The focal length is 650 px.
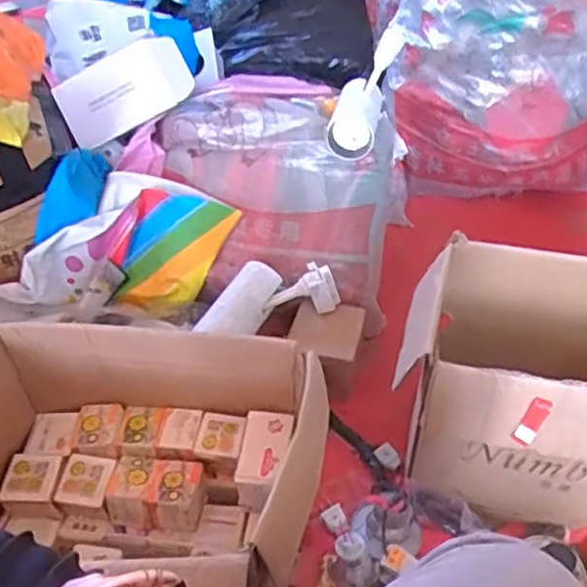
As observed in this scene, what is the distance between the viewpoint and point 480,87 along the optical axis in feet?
3.626

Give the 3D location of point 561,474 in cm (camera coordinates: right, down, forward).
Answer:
(32.1, 21.8, 76.3)

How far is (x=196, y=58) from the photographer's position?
140.8cm

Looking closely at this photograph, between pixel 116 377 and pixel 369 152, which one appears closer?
pixel 116 377

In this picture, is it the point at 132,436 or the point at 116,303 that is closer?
the point at 132,436

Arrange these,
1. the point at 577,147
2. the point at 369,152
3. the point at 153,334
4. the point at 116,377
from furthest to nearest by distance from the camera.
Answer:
the point at 577,147, the point at 369,152, the point at 116,377, the point at 153,334

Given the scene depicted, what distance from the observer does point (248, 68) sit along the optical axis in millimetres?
1466

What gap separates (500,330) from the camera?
3.049 ft

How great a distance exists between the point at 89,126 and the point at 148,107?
0.356ft

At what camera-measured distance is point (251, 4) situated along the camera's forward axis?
1.443 meters

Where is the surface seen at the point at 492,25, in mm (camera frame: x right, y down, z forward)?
(332, -448, 1060)

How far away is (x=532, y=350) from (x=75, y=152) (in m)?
0.765

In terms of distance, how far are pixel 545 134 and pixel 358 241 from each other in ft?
1.466

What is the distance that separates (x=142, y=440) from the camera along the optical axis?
0.764 meters

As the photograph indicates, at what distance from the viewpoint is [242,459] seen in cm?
70.8

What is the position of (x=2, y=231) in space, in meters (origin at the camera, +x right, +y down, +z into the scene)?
(-0.436, -0.094, 1.019)

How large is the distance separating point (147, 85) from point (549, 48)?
0.694m

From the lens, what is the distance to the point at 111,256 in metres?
1.084

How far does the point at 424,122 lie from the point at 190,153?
459 millimetres

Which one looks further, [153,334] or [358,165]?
[358,165]

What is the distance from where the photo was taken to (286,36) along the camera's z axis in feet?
4.682

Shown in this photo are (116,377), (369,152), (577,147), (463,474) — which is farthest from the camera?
(577,147)

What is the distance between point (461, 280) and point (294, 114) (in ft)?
1.461
